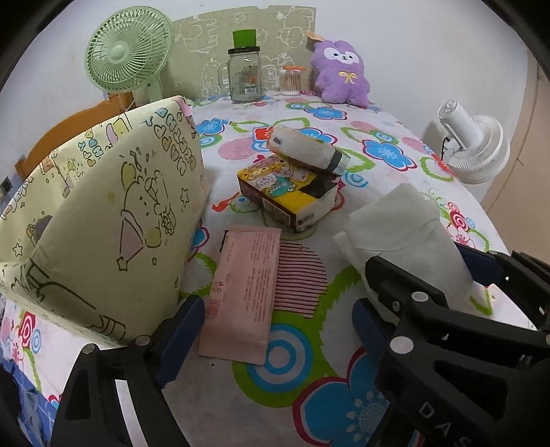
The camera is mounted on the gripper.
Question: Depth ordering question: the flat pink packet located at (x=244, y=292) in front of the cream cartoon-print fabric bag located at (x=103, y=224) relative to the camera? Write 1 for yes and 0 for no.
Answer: 0

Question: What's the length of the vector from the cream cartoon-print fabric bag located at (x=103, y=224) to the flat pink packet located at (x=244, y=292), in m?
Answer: 0.088 meters

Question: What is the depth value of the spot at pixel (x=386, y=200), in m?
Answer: 0.118 meters

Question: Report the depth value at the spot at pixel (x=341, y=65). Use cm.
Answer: 35.2 centimeters

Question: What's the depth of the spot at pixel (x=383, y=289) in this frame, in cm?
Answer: 8.5 centimeters

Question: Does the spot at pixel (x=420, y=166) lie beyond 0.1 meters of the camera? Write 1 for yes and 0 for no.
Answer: 1

